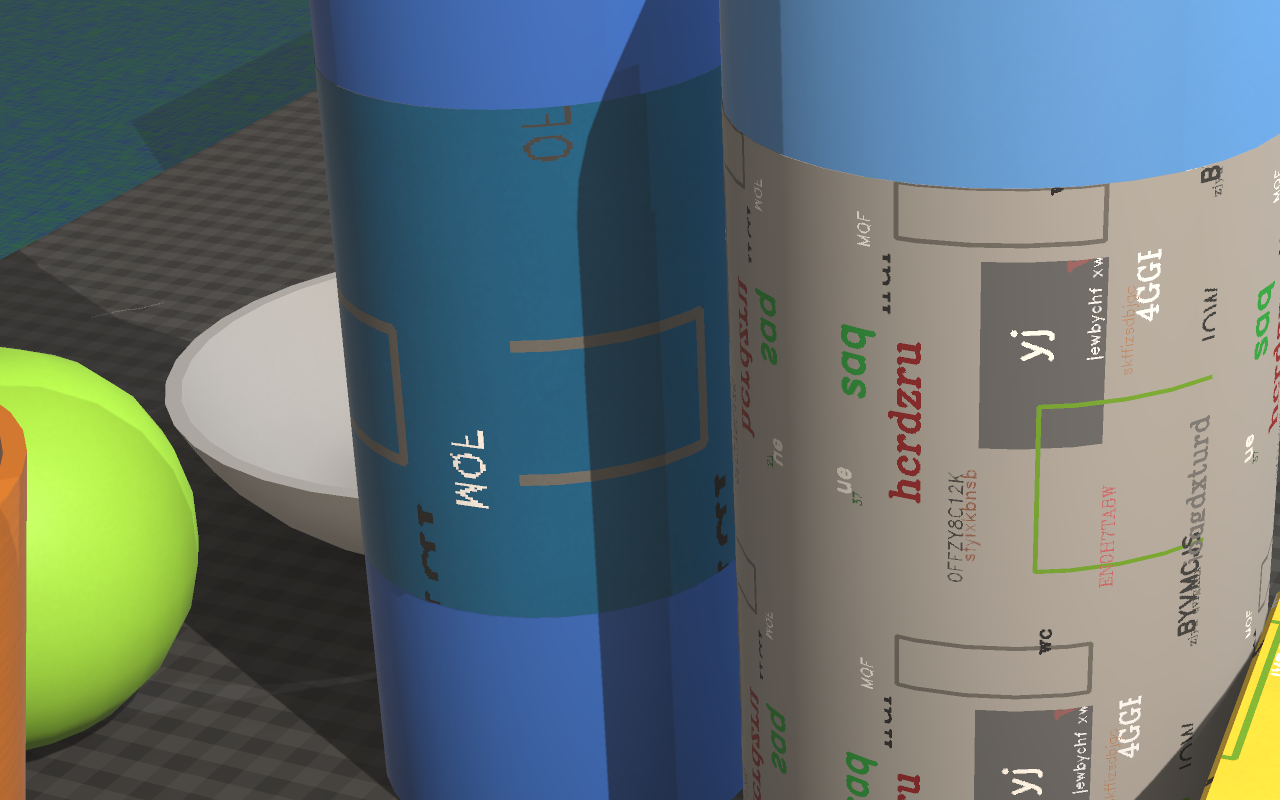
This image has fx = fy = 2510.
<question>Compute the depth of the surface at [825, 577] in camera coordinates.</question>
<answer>About 30.7 cm.</answer>
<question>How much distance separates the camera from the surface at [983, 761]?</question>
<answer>About 30.7 cm.</answer>
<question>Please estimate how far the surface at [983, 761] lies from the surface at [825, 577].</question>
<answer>About 3.0 cm.</answer>
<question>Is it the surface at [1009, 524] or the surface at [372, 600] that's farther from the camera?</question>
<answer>The surface at [372, 600].</answer>
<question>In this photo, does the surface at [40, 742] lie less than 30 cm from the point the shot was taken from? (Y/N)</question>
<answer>N.</answer>
